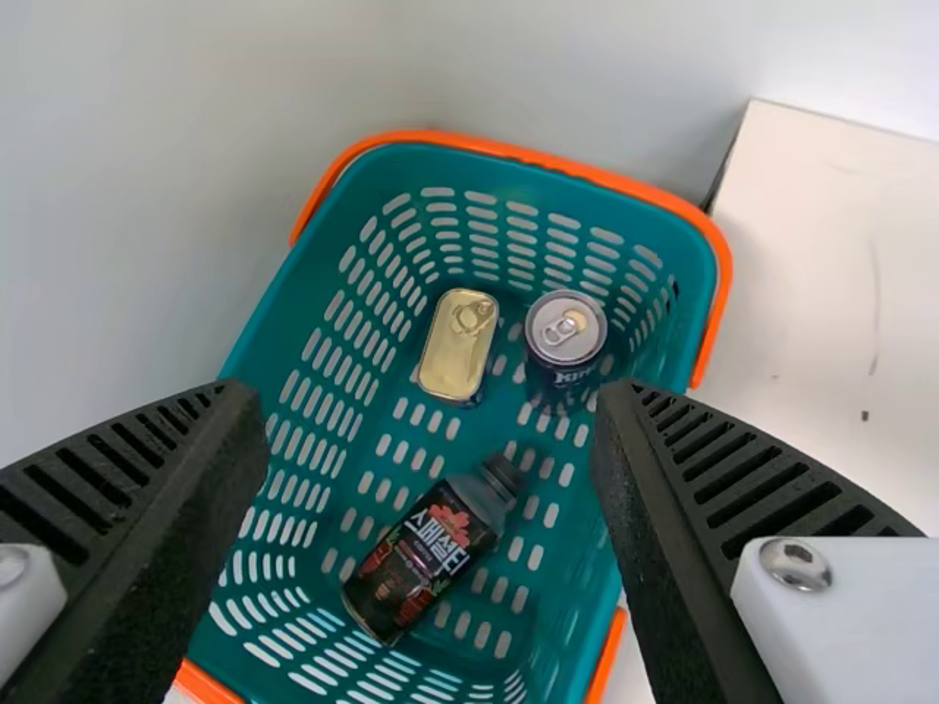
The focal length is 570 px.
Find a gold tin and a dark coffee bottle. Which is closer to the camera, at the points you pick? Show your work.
Gold tin: at (457, 343), depth ≈ 50.0 cm
Dark coffee bottle: at (429, 559), depth ≈ 42.5 cm
Comparison: 42.5 < 50.0
Answer: dark coffee bottle
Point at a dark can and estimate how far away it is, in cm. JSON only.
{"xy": [565, 335], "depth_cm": 38.4}
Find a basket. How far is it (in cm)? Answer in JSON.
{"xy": [344, 279], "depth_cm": 42.7}
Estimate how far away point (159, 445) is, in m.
0.094
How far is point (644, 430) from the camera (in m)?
0.101
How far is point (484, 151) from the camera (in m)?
0.409
